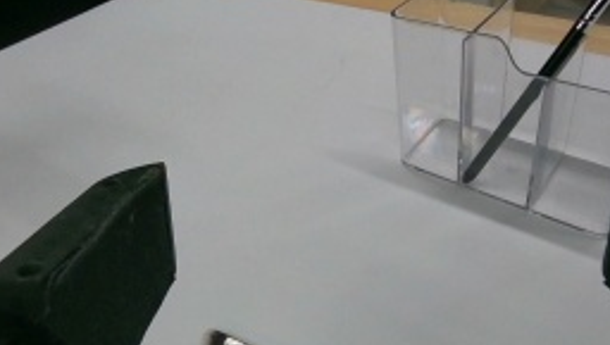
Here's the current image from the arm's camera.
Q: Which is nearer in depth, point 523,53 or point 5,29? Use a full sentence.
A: Between point 523,53 and point 5,29, the one more in the foreground is point 523,53.
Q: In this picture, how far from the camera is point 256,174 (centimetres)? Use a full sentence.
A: The depth at point 256,174 is 34.0 cm.
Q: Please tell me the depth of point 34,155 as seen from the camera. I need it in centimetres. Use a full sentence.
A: The distance from the camera to point 34,155 is 39.9 cm.
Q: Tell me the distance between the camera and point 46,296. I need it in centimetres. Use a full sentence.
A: Seen from the camera, point 46,296 lies at a depth of 6.2 cm.
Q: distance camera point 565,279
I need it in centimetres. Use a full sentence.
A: Looking through the camera, point 565,279 is about 24.0 cm away.
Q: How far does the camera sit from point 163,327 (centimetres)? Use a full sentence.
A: Judging by eye, point 163,327 is 26.1 cm from the camera.
